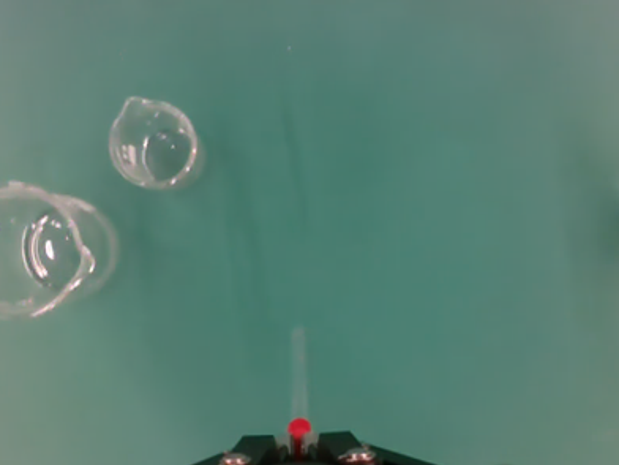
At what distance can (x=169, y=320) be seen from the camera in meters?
0.561

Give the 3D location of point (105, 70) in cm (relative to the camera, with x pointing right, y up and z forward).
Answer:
(-15.9, 12.6, 56.2)

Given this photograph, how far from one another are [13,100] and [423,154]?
323mm

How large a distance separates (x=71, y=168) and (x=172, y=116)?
8.9cm

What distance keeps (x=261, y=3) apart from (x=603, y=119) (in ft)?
0.922

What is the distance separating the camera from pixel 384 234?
1.841 feet

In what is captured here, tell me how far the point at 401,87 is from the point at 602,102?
0.156 m

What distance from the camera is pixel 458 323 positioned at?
0.561 metres

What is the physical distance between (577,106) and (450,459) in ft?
0.962

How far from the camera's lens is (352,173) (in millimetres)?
561

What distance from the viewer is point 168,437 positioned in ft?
1.839

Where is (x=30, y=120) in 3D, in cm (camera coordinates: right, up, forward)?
(-21.8, 8.7, 56.1)

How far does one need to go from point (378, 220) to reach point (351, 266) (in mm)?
42

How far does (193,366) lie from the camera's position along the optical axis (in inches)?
22.07

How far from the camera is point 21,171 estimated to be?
561mm

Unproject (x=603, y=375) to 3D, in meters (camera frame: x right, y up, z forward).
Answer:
(0.232, -0.113, 0.561)

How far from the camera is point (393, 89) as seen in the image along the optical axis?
1.845 feet

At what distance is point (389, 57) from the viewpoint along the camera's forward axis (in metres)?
0.563
